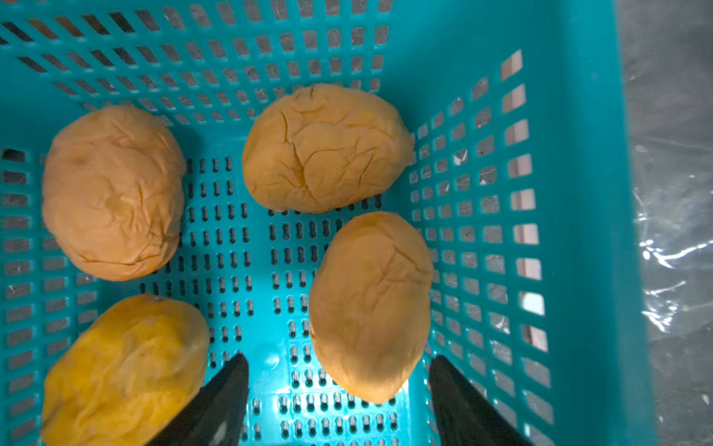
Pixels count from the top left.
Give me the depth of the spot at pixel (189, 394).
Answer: The spot at pixel (189, 394) sits about 128 millimeters away.
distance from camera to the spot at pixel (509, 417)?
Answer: Approximately 98 millimeters.
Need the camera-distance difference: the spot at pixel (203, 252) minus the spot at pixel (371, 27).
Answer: Around 57 millimeters, I think.
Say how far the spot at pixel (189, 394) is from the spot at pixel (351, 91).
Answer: About 165 millimeters, straight-line.
